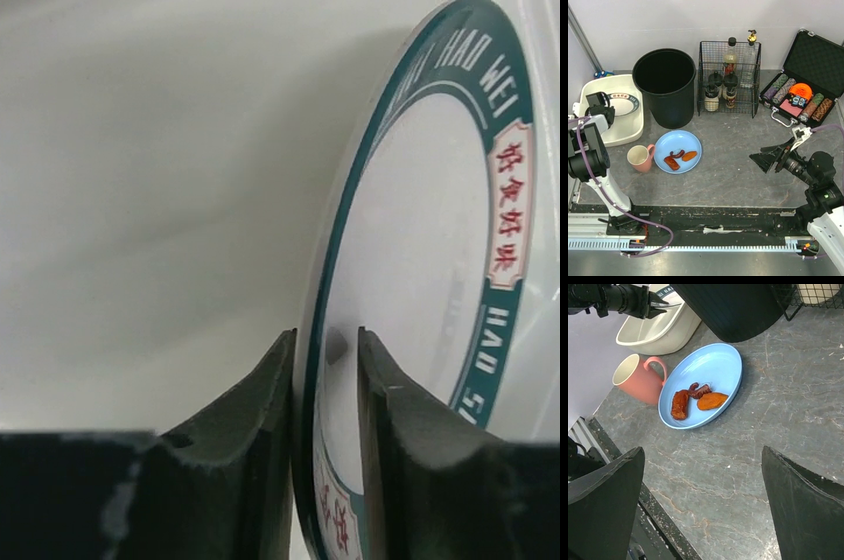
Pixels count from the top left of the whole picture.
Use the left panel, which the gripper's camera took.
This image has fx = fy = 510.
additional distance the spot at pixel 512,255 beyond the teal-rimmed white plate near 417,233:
1.6 inches
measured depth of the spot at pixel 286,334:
5.6 inches
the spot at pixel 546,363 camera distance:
10.3 inches
